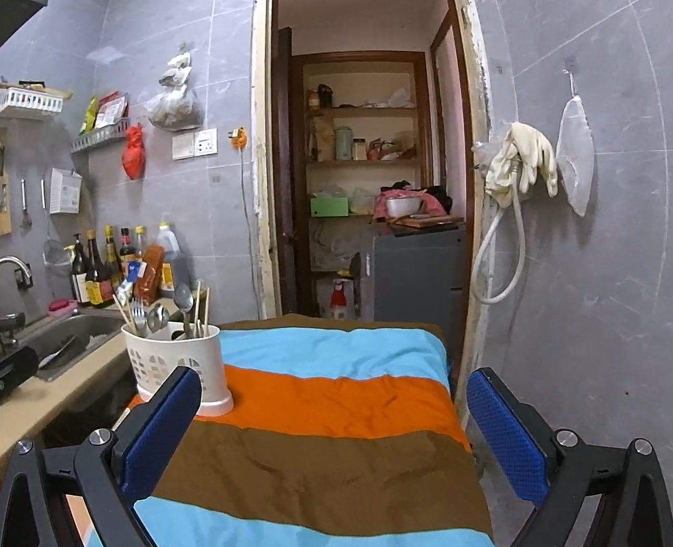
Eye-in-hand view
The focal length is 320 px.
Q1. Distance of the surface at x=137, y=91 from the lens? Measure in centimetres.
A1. It's roughly 88.4 cm from the lens.

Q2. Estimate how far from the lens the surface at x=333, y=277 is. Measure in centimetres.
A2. The surface at x=333, y=277 sits about 232.2 cm away.

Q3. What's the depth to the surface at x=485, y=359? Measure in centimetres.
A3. The depth is 105.1 cm.

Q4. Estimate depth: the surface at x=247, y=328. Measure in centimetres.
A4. Estimated at 70.2 cm.

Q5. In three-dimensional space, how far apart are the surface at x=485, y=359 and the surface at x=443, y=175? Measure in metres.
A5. ~1.297 m

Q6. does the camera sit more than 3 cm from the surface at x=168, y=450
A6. Yes.

